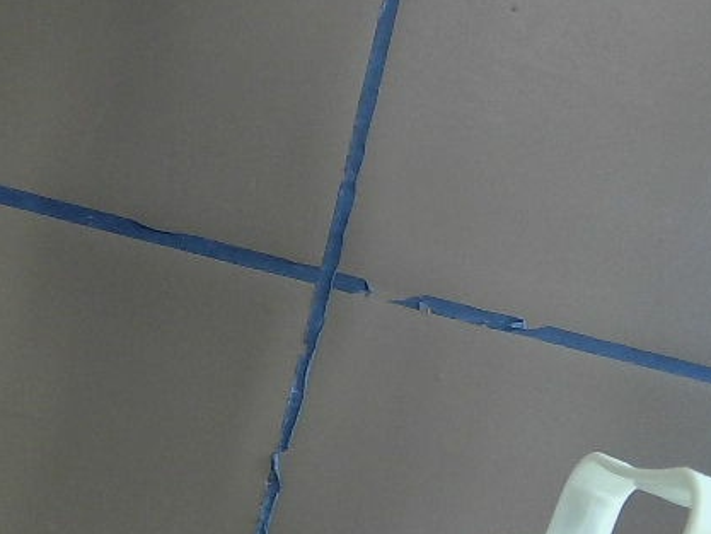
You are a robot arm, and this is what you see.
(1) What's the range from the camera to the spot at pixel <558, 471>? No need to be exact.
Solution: 481 mm.
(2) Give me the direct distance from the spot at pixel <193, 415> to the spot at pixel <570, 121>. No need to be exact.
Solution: 286 mm.
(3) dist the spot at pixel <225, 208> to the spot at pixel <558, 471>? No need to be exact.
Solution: 256 mm.
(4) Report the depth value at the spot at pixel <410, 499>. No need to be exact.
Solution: 466 mm.
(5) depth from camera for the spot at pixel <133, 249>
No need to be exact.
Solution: 446 mm.
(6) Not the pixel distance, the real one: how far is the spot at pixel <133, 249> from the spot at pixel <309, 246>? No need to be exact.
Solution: 98 mm.
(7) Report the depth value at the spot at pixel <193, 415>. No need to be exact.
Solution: 448 mm.
